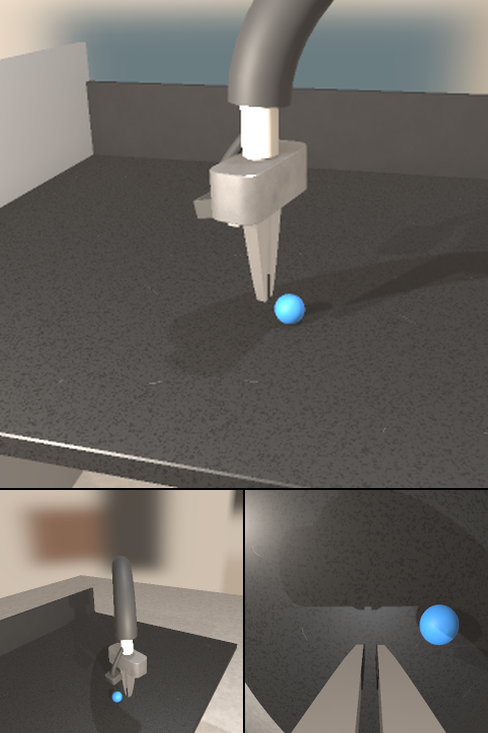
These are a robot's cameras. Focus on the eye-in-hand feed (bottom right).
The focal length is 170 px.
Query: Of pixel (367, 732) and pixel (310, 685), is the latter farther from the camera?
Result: No.
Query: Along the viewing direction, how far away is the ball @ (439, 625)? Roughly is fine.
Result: 14 cm.
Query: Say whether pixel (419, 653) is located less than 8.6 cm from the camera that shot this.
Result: No.
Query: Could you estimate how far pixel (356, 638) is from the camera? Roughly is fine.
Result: 18 cm.
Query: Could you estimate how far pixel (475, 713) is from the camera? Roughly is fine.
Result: 24 cm.
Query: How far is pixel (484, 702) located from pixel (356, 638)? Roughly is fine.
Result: 27 cm.
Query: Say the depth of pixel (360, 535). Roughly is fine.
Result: 15 cm.
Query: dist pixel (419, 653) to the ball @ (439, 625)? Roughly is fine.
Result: 6 cm.
